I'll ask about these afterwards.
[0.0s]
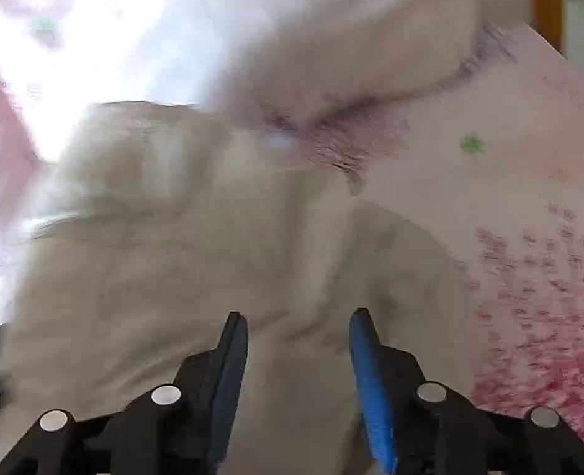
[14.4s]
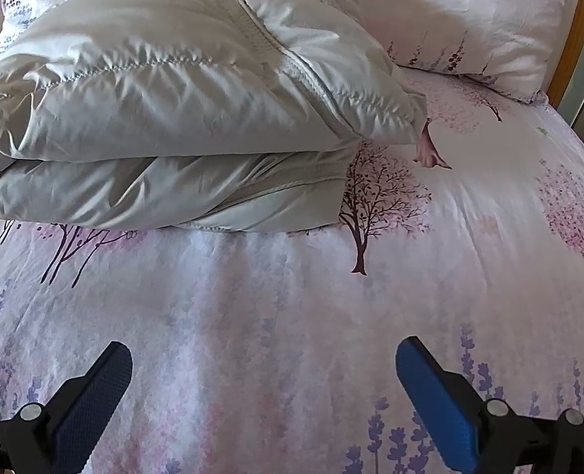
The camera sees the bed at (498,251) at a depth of 21.1 cm.
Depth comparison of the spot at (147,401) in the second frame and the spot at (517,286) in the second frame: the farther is the spot at (517,286) in the second frame.
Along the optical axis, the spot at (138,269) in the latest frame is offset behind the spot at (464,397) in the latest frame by 10.6 cm.
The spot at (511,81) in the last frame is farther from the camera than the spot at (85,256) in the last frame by 23.0 cm.
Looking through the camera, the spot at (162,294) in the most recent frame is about 16.8 cm away.
